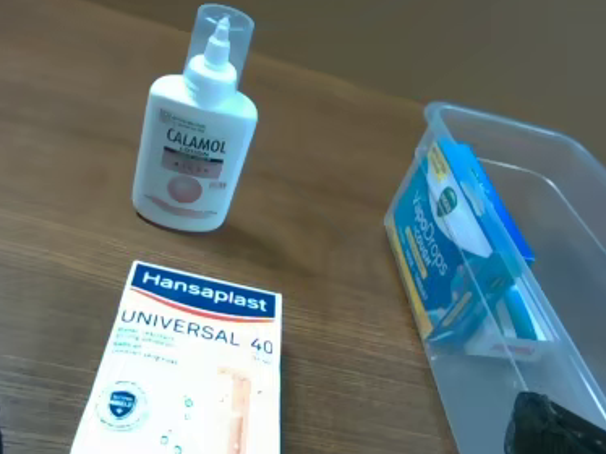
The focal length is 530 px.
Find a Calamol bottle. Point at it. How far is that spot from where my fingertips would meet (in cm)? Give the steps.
Where the fingertips would meet: pixel (251, 419), depth ≈ 9.5 cm
Calamol bottle: pixel (200, 115), depth ≈ 28.7 cm
Ahead = object depth − fingertip depth = 28.7 − 9.5 = 19.2 cm
Right of the fingertips ≈ -3.0 cm
Down from the fingertips ≈ -9.8 cm
Straight-line distance = √(ahead² + right² + down²) = √(19.2² + (-3.0)² + (-9.8)²) = 21.8 cm
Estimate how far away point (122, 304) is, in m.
0.246
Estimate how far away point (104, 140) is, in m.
0.398
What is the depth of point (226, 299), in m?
0.265
